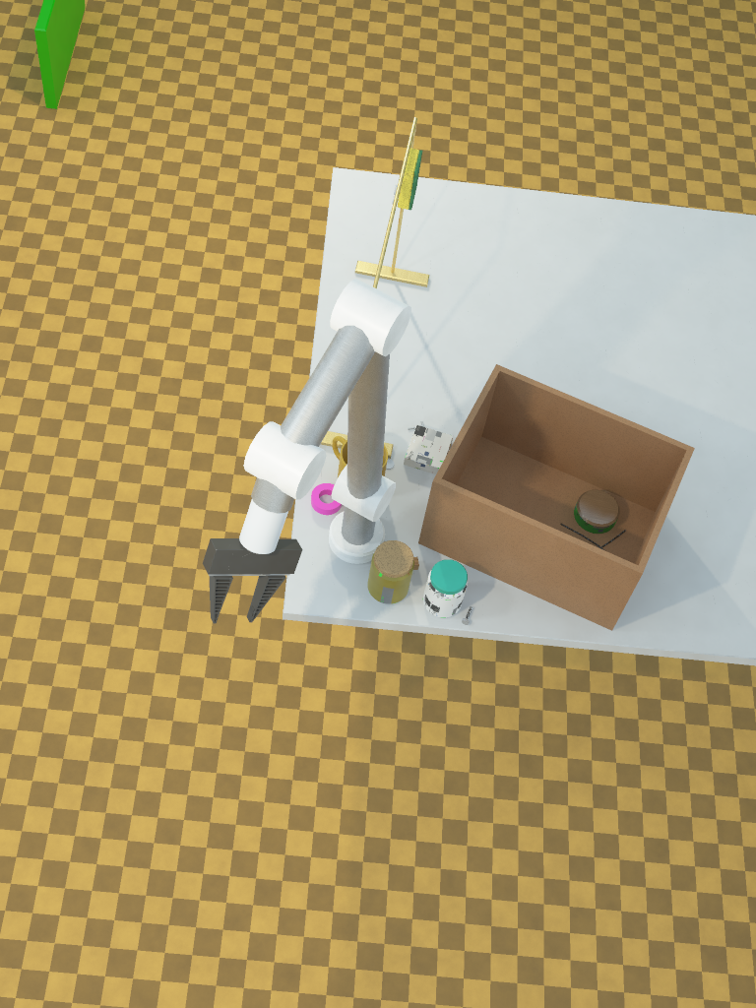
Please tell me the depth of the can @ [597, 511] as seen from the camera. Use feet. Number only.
9

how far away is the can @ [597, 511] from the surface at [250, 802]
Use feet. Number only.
4

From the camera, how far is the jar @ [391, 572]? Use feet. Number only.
8

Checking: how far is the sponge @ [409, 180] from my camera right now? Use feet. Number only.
8

